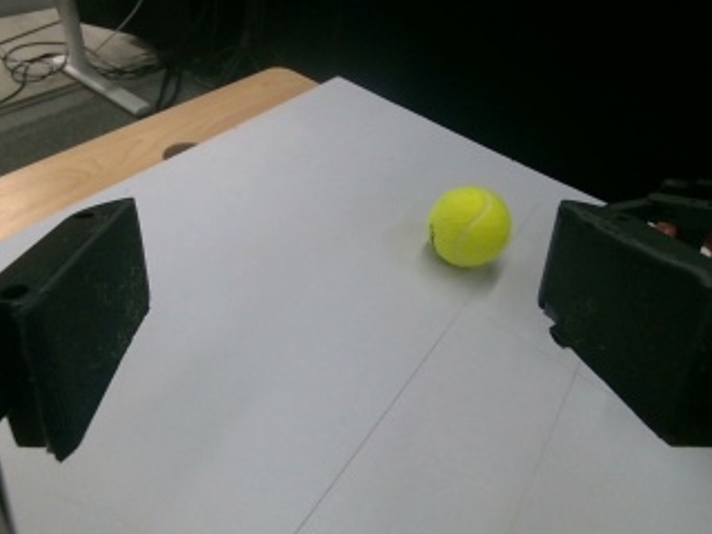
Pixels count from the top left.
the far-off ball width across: 6.3 cm
